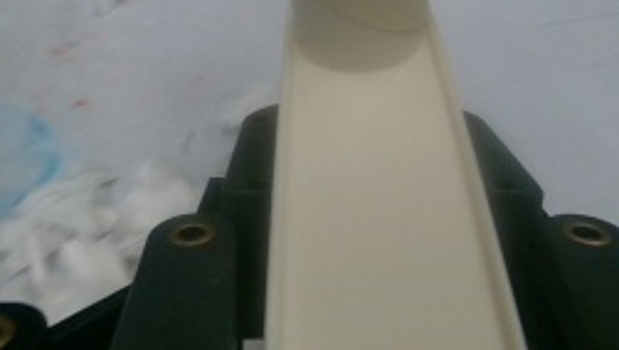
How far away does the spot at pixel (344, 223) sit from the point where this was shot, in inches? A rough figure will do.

The depth is 3 in.

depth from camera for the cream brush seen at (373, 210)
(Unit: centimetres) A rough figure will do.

Close to 8 cm.

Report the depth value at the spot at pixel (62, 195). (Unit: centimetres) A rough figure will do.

It's about 16 cm away.

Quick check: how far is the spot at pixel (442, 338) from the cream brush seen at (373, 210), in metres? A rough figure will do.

0.02 m or so.

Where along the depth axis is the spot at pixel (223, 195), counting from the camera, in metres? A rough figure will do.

0.08 m.

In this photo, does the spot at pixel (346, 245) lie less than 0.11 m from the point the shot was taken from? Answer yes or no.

yes

